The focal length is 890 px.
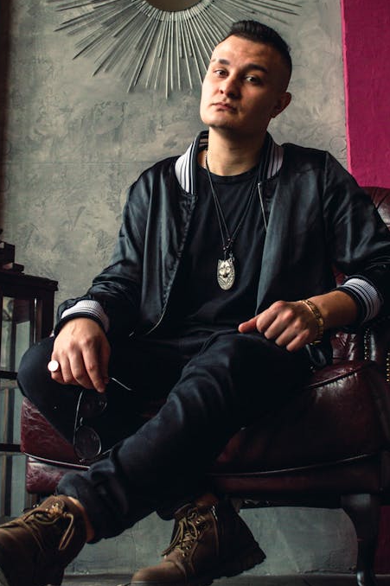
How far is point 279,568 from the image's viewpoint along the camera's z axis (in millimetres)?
2928

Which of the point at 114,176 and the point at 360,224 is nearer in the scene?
the point at 360,224

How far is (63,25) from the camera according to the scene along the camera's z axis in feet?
11.1

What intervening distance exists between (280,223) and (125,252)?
40 cm

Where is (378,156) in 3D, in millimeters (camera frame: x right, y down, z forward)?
(640, -476, 3107)

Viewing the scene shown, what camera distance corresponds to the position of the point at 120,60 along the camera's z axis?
3.35m

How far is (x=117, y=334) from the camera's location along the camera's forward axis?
6.59 ft

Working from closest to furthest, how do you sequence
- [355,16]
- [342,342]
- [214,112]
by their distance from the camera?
1. [214,112]
2. [342,342]
3. [355,16]

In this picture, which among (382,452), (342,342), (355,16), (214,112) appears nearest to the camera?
(382,452)

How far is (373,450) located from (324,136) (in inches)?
64.7

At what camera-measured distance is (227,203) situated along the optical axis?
222 centimetres

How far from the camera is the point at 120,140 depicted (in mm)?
3281

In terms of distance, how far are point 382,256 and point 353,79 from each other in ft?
4.48

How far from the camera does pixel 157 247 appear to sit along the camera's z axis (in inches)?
86.6

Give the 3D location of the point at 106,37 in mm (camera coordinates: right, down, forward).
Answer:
(-339, -981, 3370)

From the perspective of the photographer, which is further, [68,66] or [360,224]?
[68,66]

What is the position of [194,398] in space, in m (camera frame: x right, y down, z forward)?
(0.00, 0.18, 1.59)

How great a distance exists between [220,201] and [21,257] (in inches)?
47.2

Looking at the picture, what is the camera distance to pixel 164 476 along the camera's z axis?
60.5 inches

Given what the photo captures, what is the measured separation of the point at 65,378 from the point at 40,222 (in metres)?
1.56

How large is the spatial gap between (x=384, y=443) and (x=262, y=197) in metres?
0.68

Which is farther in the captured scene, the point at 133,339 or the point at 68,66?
the point at 68,66

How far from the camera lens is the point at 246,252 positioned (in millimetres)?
2146
